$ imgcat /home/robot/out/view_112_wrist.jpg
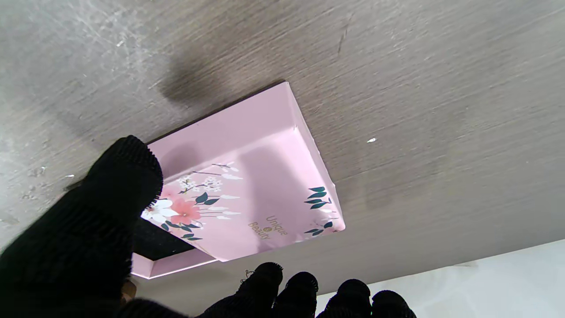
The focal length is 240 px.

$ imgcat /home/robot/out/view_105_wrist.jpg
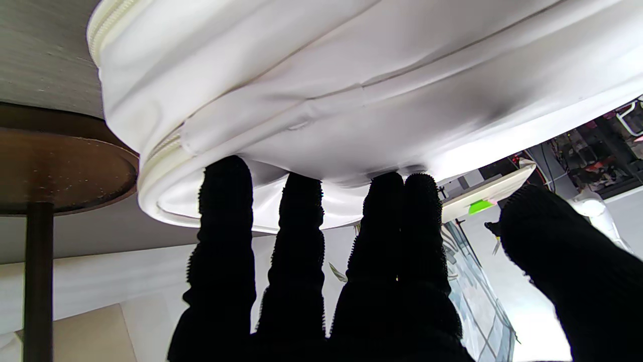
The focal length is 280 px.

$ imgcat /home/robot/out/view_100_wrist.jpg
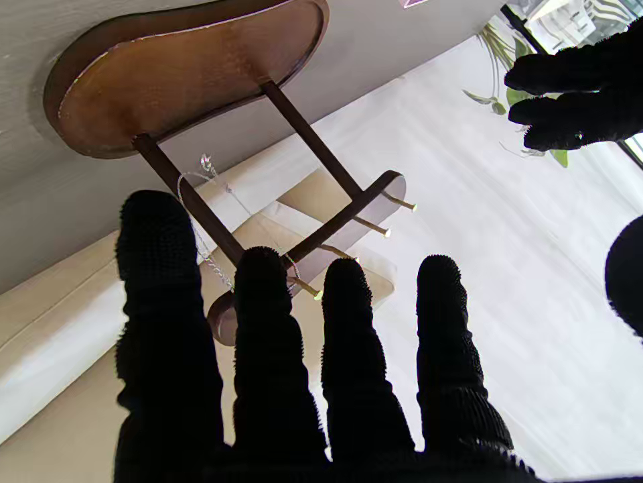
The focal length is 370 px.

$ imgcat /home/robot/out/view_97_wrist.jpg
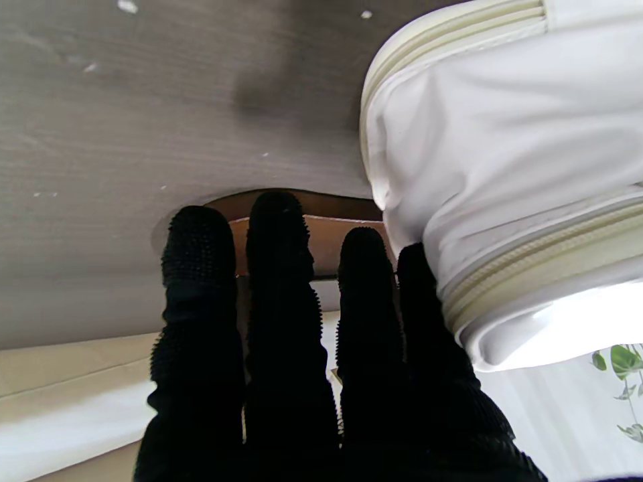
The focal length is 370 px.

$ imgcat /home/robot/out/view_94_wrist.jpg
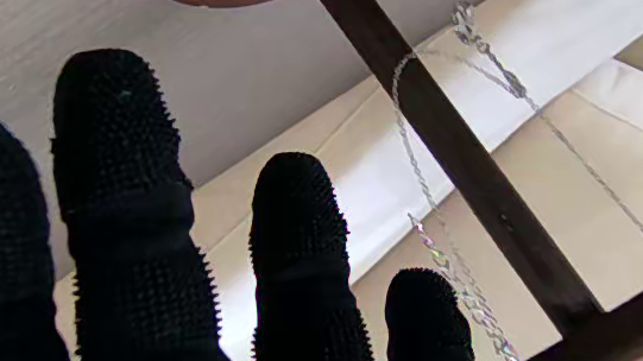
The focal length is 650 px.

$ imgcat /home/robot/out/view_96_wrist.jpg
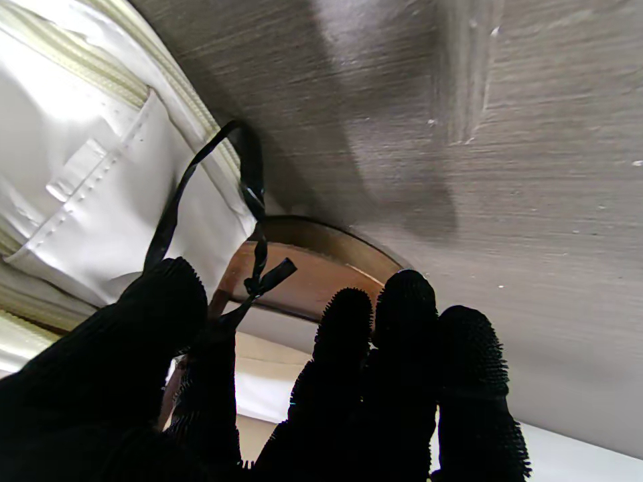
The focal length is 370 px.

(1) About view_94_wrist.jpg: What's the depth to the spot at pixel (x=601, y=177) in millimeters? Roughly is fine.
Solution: 368
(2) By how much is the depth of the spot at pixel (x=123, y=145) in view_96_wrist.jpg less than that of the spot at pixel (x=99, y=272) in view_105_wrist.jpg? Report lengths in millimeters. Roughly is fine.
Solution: 256
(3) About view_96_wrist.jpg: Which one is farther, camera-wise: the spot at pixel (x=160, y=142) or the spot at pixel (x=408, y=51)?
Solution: spot at pixel (x=160, y=142)
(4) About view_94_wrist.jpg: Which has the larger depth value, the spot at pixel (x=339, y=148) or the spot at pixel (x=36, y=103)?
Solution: spot at pixel (x=339, y=148)
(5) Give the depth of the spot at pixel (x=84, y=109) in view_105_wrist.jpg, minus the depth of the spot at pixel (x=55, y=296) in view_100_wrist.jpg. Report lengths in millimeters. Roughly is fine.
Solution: -264
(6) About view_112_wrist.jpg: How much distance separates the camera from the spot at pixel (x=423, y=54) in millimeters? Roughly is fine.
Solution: 94
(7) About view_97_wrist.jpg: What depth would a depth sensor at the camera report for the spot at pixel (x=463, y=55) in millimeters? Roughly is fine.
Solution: 102
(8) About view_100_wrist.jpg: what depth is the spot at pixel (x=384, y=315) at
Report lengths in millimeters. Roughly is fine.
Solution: 534
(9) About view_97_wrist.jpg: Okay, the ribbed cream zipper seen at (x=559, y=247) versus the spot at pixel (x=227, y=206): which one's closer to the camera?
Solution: ribbed cream zipper seen at (x=559, y=247)
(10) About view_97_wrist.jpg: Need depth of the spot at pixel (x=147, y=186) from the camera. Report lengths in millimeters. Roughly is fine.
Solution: 167
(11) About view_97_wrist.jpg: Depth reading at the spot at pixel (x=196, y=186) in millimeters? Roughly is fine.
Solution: 175
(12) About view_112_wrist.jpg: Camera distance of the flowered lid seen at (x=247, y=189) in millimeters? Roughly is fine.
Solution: 105
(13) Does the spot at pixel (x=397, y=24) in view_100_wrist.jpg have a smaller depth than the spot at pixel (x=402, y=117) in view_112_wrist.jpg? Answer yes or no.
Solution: no
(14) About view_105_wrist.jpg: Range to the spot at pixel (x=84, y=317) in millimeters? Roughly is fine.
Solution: 333
